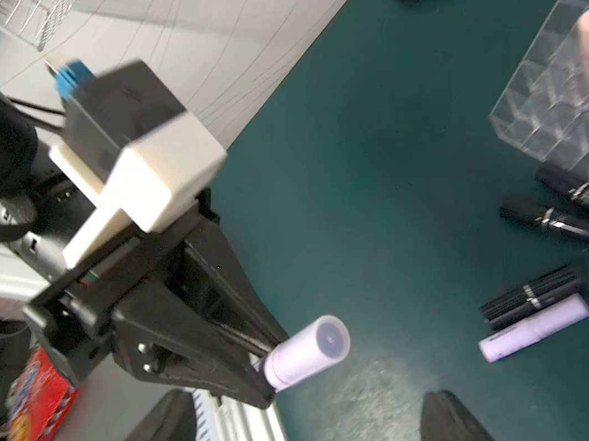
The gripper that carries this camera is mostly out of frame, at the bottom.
Prompt: What's the camera depth reading for the purple tube located at [319, 346]?
Response: 6.0 inches.

Prompt: Which way, and how far, should the hand shift sideways to be centered on the purple tube located at [319, 346]?
Response: Right: 0.3 inches.

